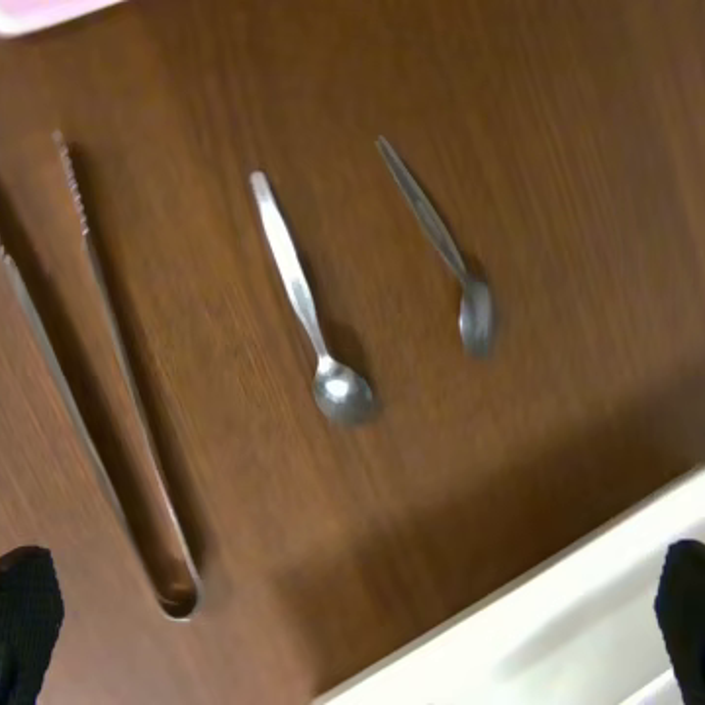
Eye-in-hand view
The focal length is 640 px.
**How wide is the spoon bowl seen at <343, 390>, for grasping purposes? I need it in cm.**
approx. 3.6 cm

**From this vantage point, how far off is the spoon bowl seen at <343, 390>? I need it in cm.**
approx. 32.1 cm

